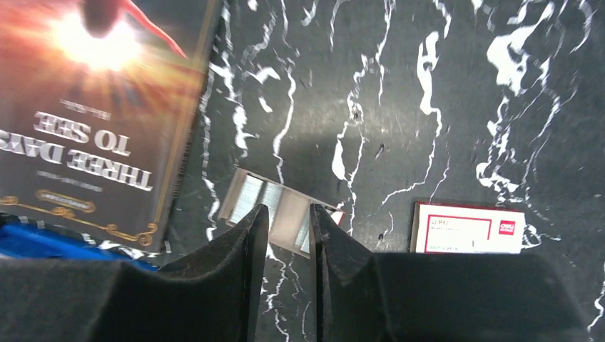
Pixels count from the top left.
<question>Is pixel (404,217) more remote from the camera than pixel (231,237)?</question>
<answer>yes</answer>
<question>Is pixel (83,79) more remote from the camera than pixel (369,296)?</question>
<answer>yes</answer>
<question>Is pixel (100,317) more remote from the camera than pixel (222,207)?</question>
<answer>no</answer>
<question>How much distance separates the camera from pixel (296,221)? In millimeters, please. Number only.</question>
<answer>213</answer>
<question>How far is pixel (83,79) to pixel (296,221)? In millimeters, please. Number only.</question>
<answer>172</answer>
